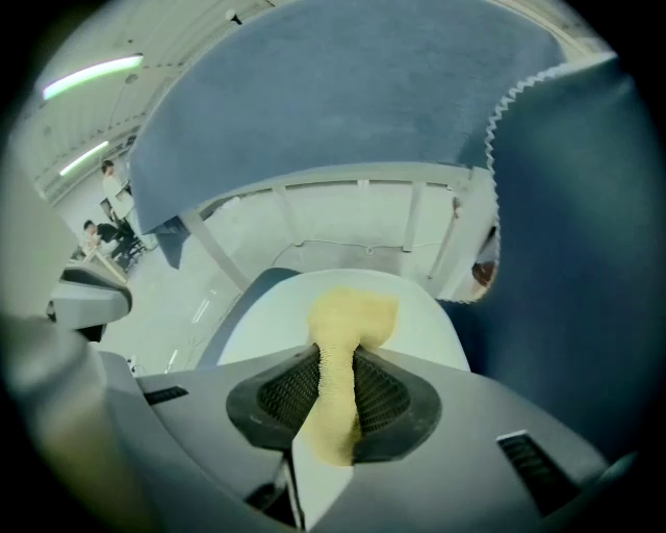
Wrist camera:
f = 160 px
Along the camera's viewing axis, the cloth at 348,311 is 4.6 in out.
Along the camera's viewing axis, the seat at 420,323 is 6.7 in out.
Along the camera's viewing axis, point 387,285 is 8.7 in out.
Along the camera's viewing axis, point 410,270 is 31.1 in out.
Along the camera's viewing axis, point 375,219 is 45.2 in out.
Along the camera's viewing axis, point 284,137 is 5.4 in out.
